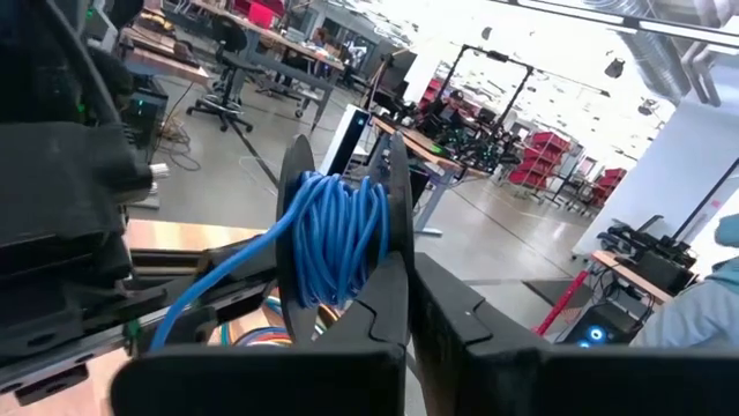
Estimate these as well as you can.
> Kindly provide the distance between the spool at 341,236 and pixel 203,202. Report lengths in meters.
roughly 2.483 meters
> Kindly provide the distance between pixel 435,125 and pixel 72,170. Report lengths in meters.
roughly 3.589 meters
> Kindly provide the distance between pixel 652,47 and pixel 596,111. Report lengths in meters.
roughly 1.183 meters
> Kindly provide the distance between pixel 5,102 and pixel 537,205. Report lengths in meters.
roughly 6.336 meters
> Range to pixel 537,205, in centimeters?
roughly 581.9 centimeters
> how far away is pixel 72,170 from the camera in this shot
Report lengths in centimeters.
roughly 10.3 centimeters
